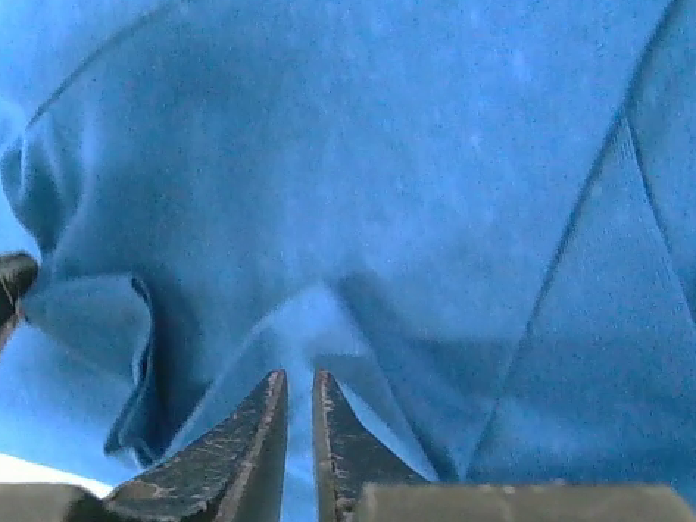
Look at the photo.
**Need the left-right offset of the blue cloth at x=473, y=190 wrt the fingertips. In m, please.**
Right: 0.042 m

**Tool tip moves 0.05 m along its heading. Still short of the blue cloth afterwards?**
No

